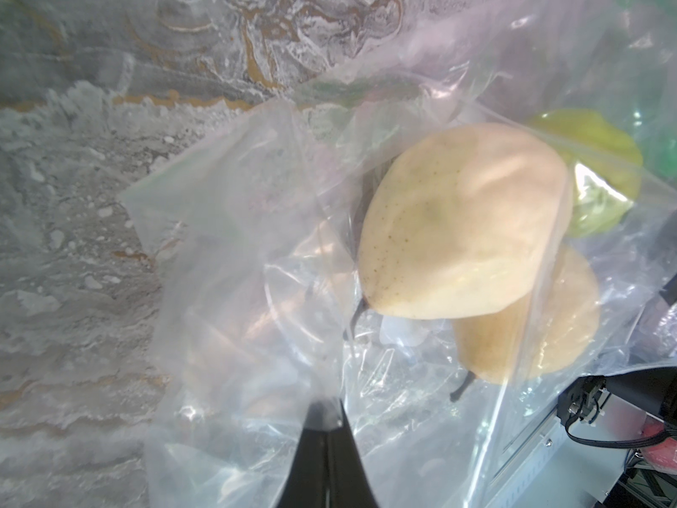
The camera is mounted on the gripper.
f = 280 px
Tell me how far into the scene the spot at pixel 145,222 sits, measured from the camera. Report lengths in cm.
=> Roughly 10.0 cm.
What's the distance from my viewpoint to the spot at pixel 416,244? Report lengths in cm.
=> 10.8 cm or so.
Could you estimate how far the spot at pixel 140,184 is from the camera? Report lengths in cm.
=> The camera is 9.7 cm from the spot at pixel 140,184.
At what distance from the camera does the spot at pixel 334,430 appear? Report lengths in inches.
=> Approximately 3.1 in.
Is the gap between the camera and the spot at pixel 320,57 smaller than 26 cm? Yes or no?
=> Yes.
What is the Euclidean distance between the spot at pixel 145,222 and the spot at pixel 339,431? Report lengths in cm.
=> It's about 9.2 cm.
